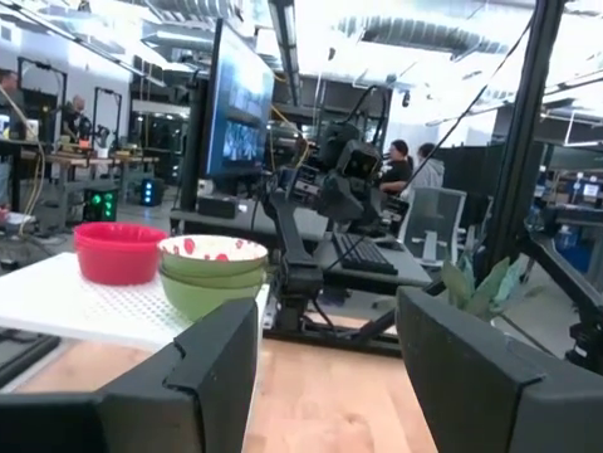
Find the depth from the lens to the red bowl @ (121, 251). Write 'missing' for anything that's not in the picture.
0.49 metres or so.
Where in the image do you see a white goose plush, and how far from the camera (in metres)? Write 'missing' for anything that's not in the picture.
missing
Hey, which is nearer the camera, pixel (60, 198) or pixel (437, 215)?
I'd say pixel (437, 215).
